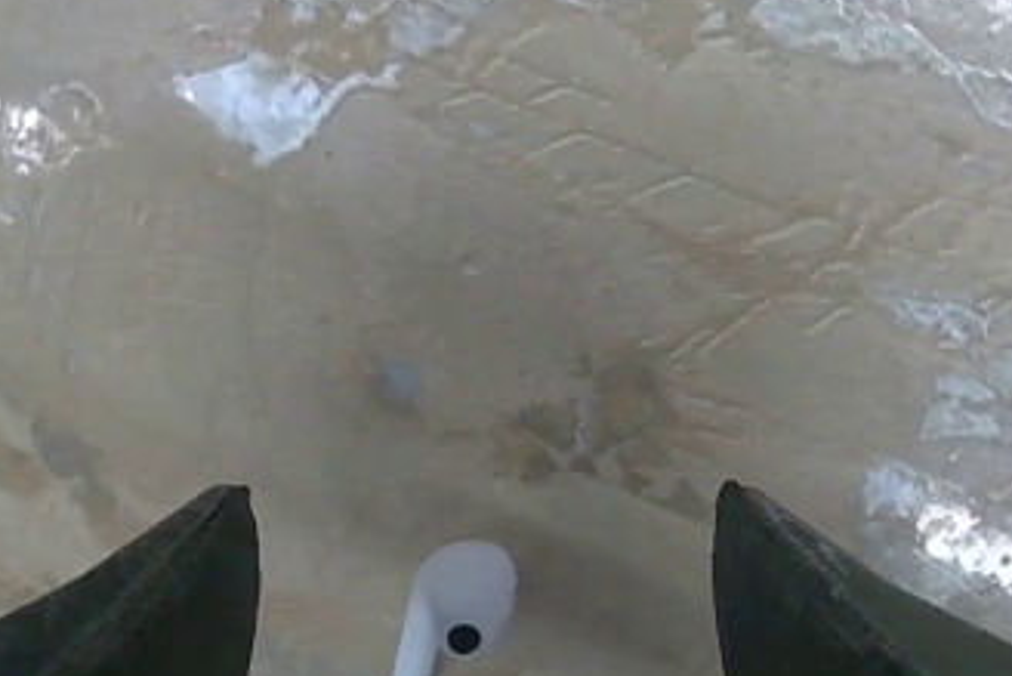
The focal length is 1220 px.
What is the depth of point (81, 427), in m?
0.203
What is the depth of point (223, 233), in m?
0.191
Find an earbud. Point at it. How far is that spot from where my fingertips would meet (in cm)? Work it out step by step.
Where the fingertips would meet: pixel (481, 513), depth ≈ 14.9 cm
Earbud: pixel (464, 581), depth ≈ 19.6 cm
Forward = object depth - fingertip depth = 19.6 - 14.9 = 4.7 cm
Right of the fingertips ≈ -0.3 cm
Down from the fingertips ≈ 1.7 cm
Straight-line distance = √(forward² + right² + down²) = √(4.7² + (-0.3)² + 1.7²) = 5.0 cm
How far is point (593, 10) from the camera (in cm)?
17.3
